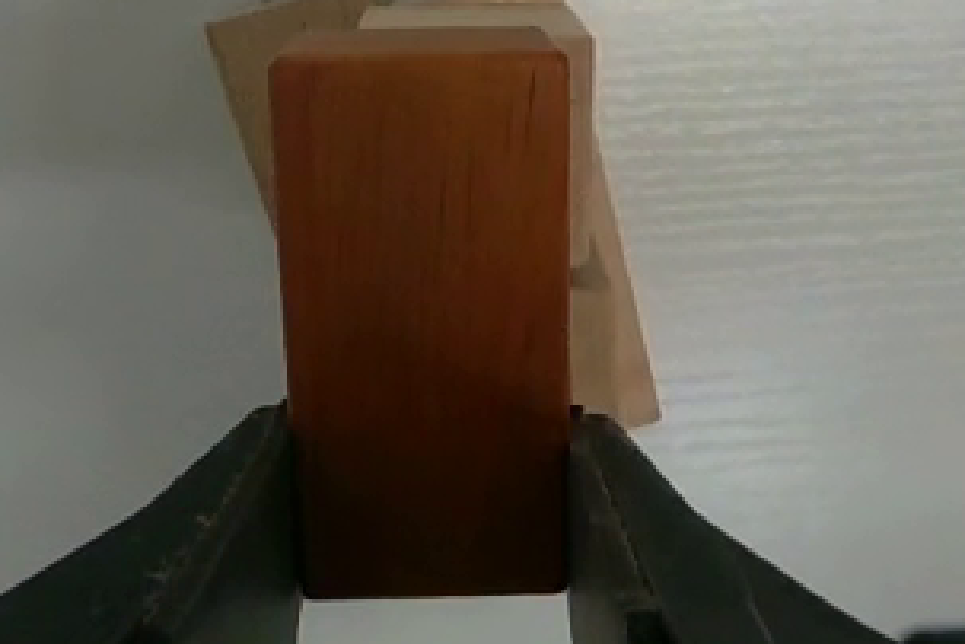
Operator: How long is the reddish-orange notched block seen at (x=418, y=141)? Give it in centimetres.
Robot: around 6.1 centimetres
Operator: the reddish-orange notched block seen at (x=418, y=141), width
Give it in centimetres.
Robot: Around 3.0 centimetres, I'd say.
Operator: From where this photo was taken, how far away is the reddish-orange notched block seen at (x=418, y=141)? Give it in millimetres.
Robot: 127 millimetres from the camera.
